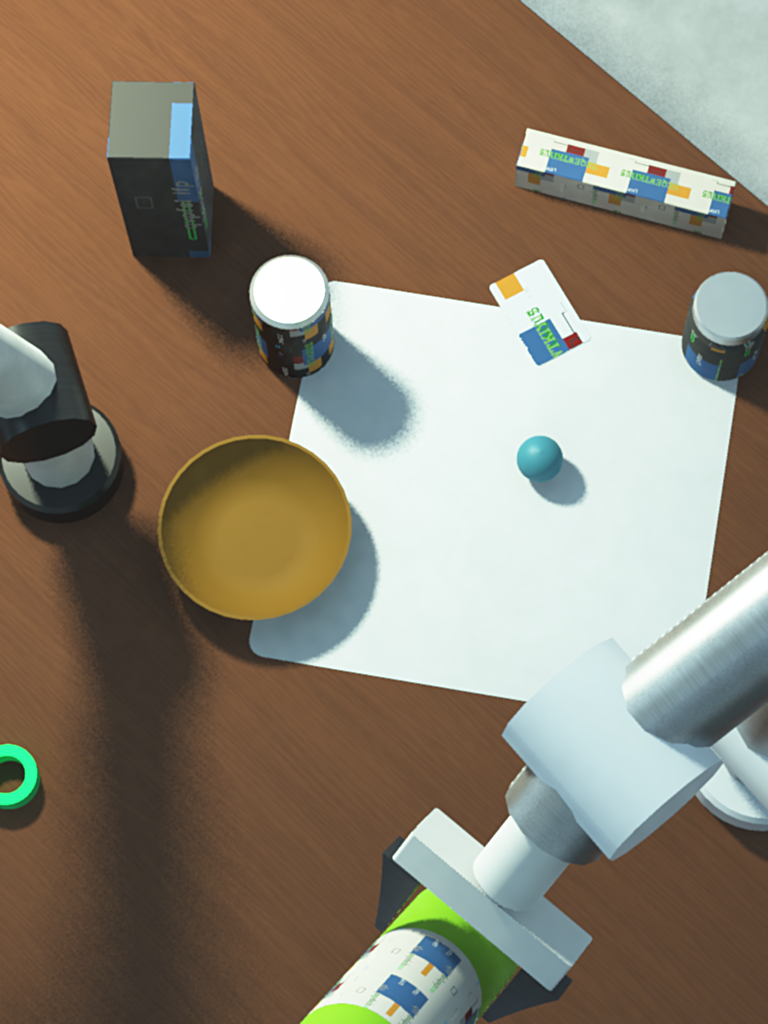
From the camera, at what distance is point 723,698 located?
1658 mm

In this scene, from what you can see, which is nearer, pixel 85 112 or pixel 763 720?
pixel 763 720

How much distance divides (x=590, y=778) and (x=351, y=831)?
1.777 feet

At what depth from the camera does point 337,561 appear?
7.264ft

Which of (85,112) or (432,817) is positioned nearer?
(432,817)

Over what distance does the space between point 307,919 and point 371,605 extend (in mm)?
269

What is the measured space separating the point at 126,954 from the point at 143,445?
43.6 centimetres

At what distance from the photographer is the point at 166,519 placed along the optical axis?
2229 millimetres

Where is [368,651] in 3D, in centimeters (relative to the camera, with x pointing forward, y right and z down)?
(222.3, -1.3, 11.7)

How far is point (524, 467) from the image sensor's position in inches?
88.18

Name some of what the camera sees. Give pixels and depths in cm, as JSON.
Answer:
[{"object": "jar", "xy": [725, 326], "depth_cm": 220.5}, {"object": "can", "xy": [292, 316], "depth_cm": 218.6}]

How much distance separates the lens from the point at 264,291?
86.35 inches

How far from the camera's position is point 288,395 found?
2295 millimetres

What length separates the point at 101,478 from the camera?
223.8cm

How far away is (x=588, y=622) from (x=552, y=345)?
9.85 inches

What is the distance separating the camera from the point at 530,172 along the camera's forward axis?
231.7cm

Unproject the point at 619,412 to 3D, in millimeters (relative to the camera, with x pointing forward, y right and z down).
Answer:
(2285, 202, -86)

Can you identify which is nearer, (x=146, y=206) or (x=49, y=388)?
(x=49, y=388)
